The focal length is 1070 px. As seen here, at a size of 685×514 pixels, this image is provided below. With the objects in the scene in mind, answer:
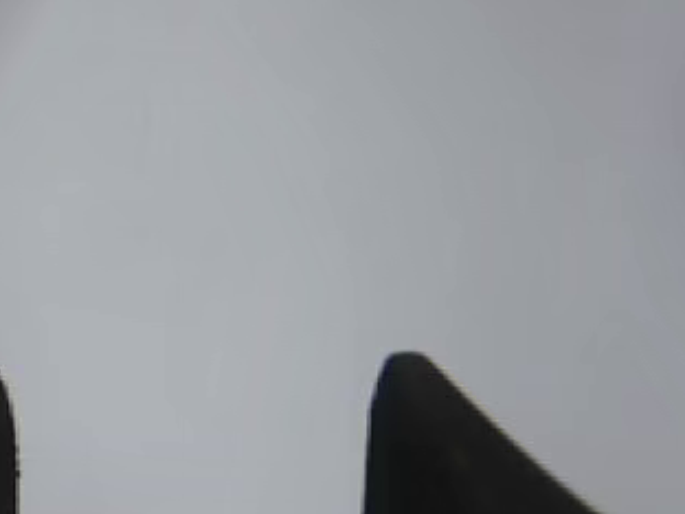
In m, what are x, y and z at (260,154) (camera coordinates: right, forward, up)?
(-0.030, 0.399, 0.038)

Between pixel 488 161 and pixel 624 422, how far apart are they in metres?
0.107

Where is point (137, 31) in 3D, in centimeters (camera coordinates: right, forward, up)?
(-8.4, 43.2, 9.2)

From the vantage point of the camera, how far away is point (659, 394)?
355 mm

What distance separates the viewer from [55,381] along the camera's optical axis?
0.341 metres

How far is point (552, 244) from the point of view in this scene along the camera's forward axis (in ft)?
1.262

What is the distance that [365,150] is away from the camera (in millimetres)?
404

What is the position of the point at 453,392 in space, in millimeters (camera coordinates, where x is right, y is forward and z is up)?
(11, 112, -14)

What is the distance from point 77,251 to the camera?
36.9 centimetres

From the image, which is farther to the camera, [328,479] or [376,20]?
[376,20]

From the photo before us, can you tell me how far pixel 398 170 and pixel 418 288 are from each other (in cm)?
5.1

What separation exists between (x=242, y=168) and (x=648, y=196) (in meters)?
0.144

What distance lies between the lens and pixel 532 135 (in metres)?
0.413

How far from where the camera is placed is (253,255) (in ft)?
1.225

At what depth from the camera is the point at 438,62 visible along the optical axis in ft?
1.415

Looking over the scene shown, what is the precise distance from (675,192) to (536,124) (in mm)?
54

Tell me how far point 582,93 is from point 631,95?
18 mm

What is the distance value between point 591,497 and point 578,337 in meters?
0.055

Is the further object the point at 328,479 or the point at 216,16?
the point at 216,16

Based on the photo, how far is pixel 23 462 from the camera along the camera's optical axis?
32.4 centimetres
